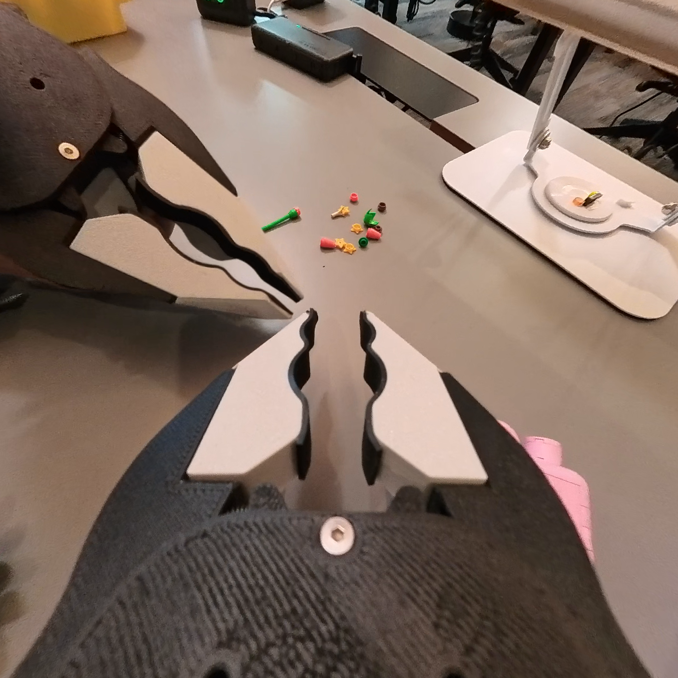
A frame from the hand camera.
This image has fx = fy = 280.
Compute the depth of pixel x=143, y=354 in camera coordinates. (Unit: inches) Answer: 7.0 inches
I'd like the distance from the camera to pixel x=48, y=662. (Unit: inches) Answer: 1.6 inches
Camera-to-pixel x=494, y=158 range (inches)? Answer: 12.0 inches
Using depth, how far is pixel x=588, y=102 from pixel x=524, y=559 (inches)? Answer: 118.7 inches
Please report the distance between the lens and pixel x=524, y=559. (Unit: inches) Answer: 2.0 inches
Estimate the distance from the camera to pixel x=588, y=102. (Unit: inches) Answer: 76.3 inches
Tell me which of pixel x=17, y=81 and pixel x=244, y=613 sits nearer to the lens. Answer: pixel x=244, y=613
Estimate the real-world distance between pixel x=494, y=158 and pixel x=244, y=613. (Unit: inches) Answer: 15.5 inches
